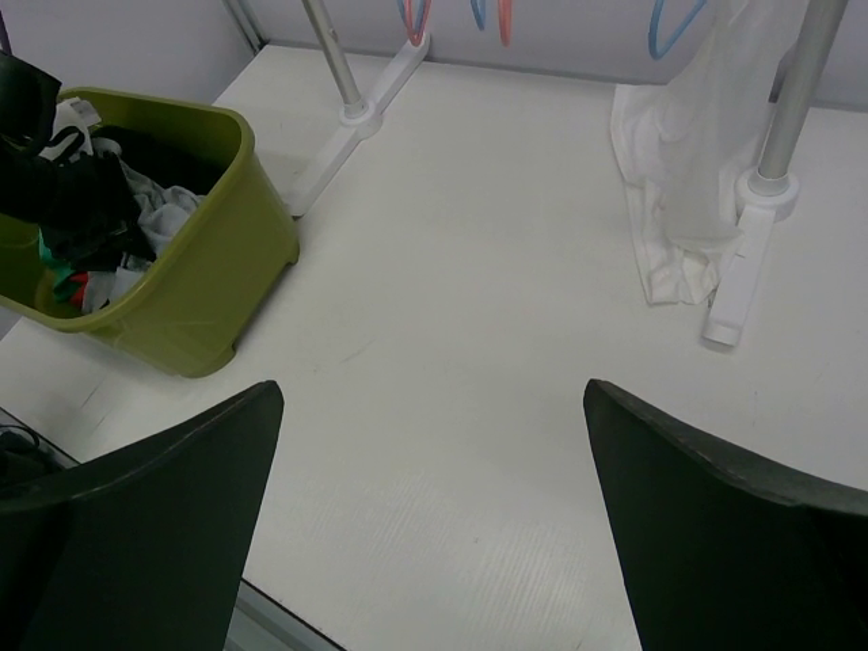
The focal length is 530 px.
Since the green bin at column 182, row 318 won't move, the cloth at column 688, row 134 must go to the left in the image to meet it.
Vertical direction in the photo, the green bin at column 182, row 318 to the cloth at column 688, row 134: up.
